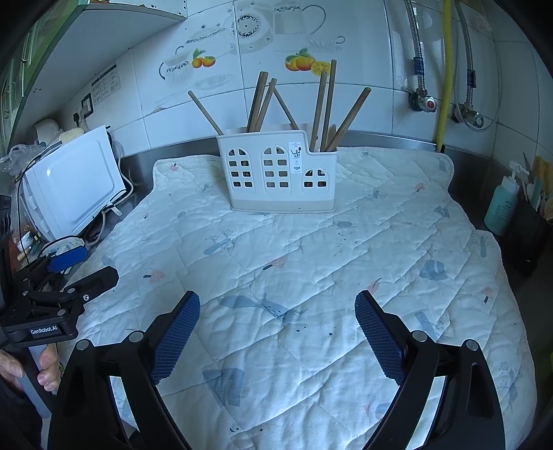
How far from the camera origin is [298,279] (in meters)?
0.25

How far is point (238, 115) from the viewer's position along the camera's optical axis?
439mm

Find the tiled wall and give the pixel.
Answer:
(363, 42)

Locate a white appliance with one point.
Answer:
(74, 183)

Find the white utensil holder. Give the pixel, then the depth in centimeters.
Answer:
[278, 173], 32.8 centimeters

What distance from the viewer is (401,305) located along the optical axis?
0.20m

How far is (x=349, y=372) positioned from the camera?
0.504 ft

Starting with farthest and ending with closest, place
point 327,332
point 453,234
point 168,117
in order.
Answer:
point 168,117 > point 453,234 > point 327,332

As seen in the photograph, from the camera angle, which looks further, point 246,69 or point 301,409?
point 246,69

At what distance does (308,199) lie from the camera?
0.35 meters

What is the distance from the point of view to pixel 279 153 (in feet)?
1.00

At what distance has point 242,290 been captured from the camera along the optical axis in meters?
0.24

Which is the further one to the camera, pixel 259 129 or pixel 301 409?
pixel 259 129

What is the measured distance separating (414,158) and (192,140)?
0.54 meters

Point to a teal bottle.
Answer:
(501, 204)

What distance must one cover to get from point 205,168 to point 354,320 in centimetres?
47.4

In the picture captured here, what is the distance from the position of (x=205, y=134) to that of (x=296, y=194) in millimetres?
320

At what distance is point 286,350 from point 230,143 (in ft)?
0.97

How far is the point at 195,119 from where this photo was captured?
462 millimetres

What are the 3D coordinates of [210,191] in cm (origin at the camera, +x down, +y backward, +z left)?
(-10.0, -46.8, 15.1)

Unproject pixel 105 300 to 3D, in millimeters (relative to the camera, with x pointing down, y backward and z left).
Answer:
(97, -234, 256)
